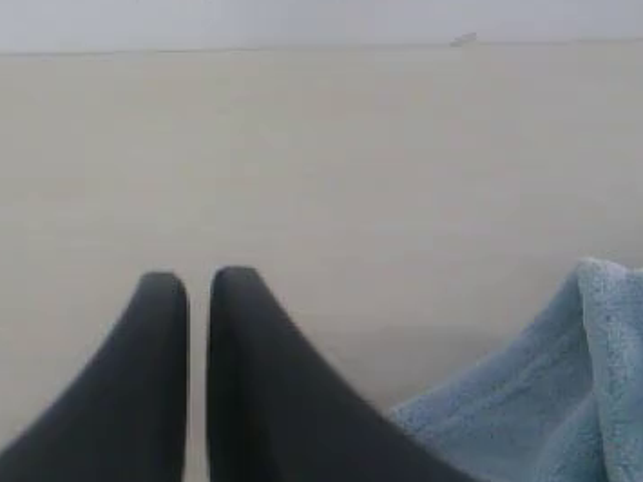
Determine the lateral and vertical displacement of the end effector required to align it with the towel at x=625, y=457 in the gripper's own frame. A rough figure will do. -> 16 centimeters to the right; 16 centimeters down
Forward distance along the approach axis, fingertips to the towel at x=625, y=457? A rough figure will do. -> about 18 centimeters
